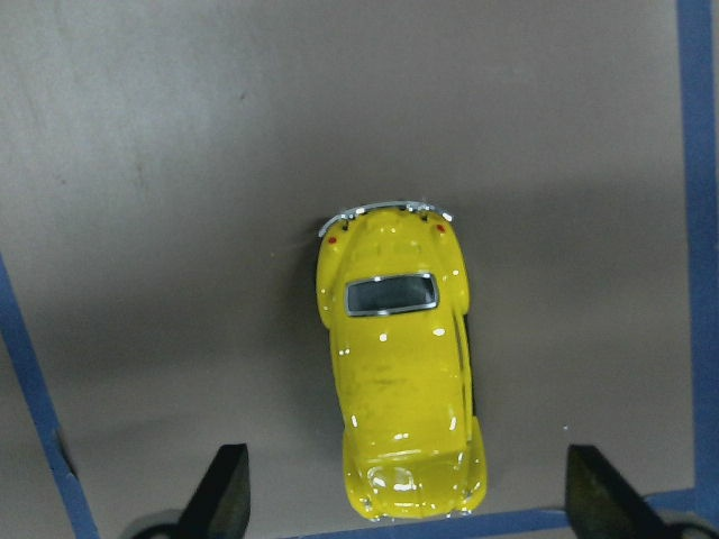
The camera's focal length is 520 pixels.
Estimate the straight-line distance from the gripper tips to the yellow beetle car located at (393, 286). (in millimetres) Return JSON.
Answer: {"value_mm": 54}
